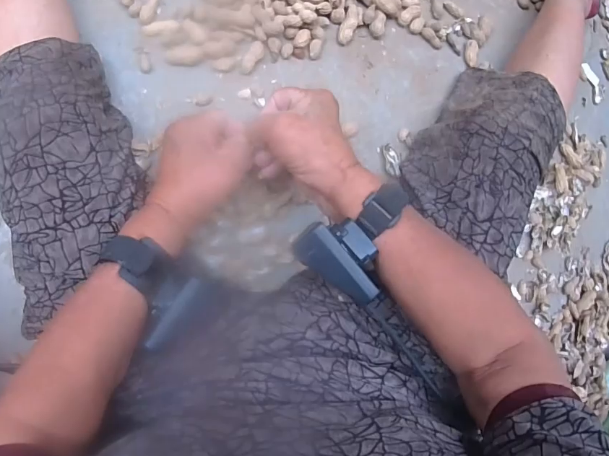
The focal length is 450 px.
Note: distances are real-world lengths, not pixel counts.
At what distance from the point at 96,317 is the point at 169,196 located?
0.347 feet

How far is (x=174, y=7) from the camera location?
0.434 meters

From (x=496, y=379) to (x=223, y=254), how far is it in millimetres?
286

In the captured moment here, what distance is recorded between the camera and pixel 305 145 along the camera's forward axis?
0.329 m

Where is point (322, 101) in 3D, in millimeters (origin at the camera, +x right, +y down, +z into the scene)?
(17, -103, 352)

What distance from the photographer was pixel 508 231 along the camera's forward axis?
0.381m

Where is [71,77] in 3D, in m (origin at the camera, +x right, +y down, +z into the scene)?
(-0.200, -0.134, 0.336)

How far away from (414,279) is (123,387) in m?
0.236

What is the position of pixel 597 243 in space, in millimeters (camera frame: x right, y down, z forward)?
(452, 23, 572)

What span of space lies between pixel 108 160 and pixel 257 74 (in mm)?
193

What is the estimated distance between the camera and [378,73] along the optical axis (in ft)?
1.604

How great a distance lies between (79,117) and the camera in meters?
0.329

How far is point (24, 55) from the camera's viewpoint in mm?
324

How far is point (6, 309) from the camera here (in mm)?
410

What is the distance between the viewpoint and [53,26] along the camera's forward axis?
0.348 meters

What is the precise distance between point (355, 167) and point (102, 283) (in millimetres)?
204

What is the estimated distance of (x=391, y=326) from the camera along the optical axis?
364 millimetres
